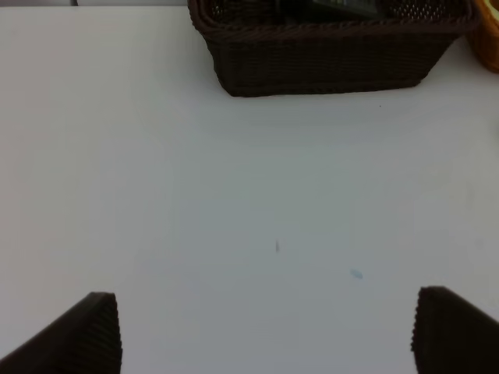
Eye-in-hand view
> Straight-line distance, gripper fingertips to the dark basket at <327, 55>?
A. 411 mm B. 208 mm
A.
